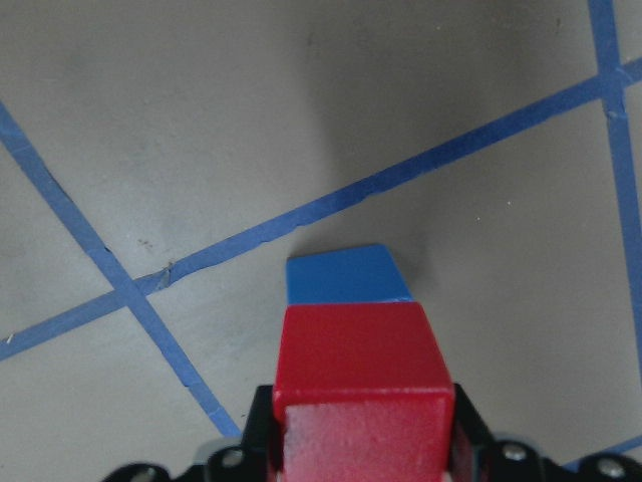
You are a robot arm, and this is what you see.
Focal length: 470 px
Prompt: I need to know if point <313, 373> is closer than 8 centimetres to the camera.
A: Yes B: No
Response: B: No

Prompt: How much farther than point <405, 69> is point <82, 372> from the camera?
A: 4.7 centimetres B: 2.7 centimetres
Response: A: 4.7 centimetres

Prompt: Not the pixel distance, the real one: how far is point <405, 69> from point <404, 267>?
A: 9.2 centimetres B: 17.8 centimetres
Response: A: 9.2 centimetres

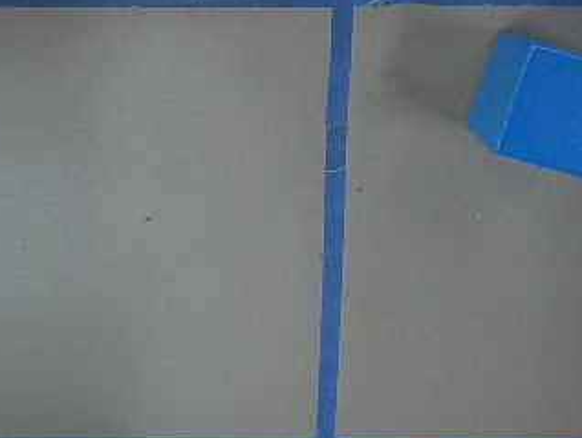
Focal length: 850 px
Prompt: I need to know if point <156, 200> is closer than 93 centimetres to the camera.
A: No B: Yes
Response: B: Yes

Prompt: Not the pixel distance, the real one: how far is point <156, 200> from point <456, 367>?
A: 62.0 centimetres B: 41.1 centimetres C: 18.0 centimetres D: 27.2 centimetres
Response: C: 18.0 centimetres

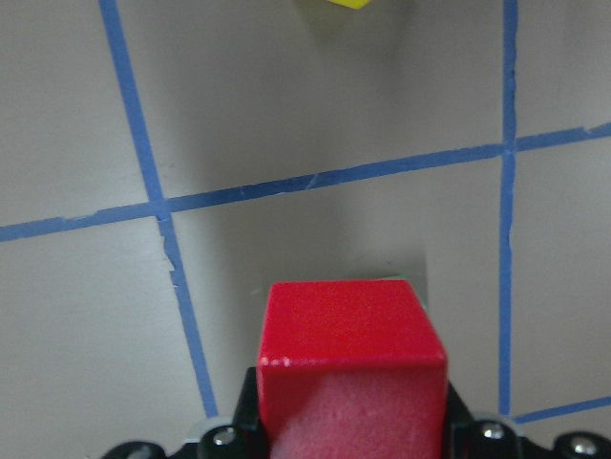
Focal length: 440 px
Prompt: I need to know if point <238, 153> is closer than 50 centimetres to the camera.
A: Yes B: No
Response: A: Yes

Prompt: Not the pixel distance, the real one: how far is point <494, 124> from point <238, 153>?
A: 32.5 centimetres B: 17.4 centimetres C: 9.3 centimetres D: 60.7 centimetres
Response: B: 17.4 centimetres

